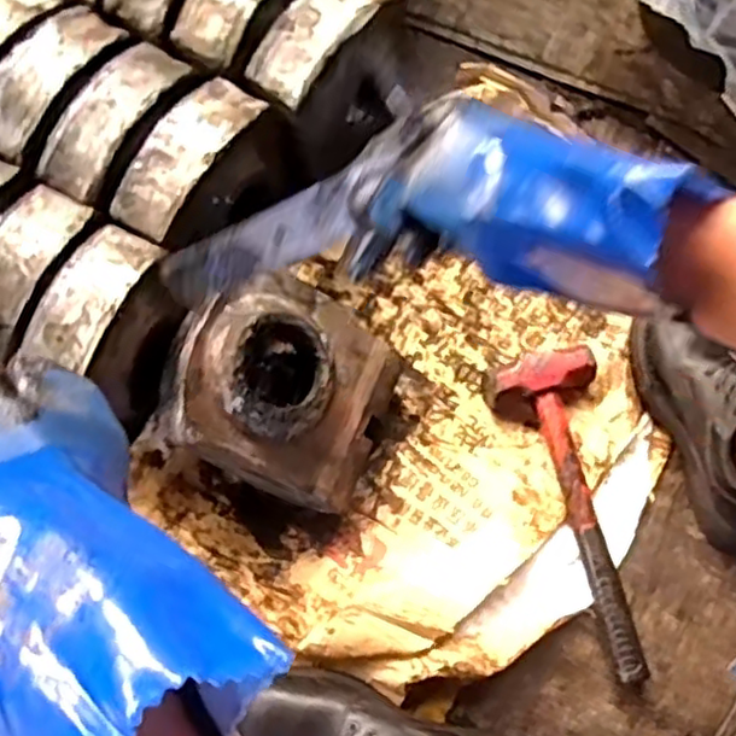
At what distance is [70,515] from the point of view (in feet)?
0.797

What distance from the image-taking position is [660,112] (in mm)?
860

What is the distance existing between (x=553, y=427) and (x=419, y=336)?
6.26 inches

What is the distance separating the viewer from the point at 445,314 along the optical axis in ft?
2.619

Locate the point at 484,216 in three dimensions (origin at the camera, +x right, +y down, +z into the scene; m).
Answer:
(0.059, -0.072, 0.408)

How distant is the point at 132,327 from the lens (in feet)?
2.069

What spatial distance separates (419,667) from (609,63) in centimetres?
65.9

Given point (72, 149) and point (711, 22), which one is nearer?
point (72, 149)

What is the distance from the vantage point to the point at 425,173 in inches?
17.05

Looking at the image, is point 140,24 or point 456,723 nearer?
point 456,723

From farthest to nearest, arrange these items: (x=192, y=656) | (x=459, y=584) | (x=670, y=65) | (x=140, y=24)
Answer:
1. (x=670, y=65)
2. (x=140, y=24)
3. (x=459, y=584)
4. (x=192, y=656)

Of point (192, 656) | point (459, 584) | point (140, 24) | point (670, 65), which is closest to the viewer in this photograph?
point (192, 656)

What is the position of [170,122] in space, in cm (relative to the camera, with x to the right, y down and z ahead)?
(-16.0, -19.4, 69.2)

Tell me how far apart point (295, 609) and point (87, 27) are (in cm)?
53.0

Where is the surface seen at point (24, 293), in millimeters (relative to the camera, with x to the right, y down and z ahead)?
(-260, -51, 629)

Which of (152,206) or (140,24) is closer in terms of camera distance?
(152,206)

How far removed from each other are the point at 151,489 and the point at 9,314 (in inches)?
7.56

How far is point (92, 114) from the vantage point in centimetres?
68.8

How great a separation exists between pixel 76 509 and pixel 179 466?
0.498 metres

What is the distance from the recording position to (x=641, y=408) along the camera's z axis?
0.753m

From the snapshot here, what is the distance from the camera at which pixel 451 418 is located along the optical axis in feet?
2.498

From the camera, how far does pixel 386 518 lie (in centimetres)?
71.2
